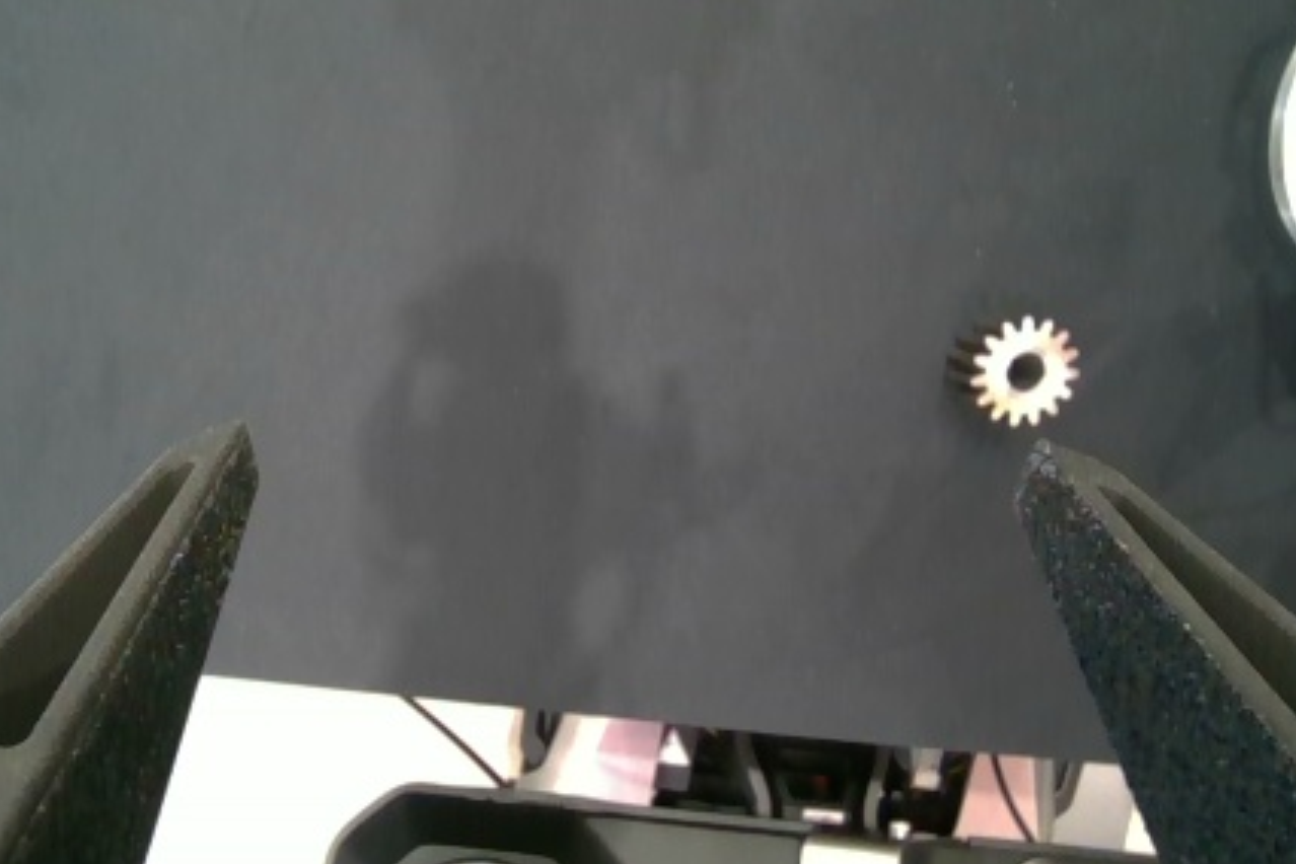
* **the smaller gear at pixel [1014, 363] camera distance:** 15.4in
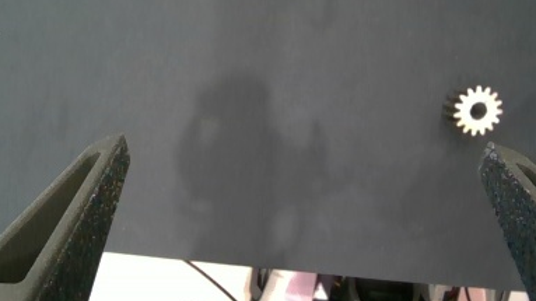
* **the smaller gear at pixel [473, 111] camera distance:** 15.7in
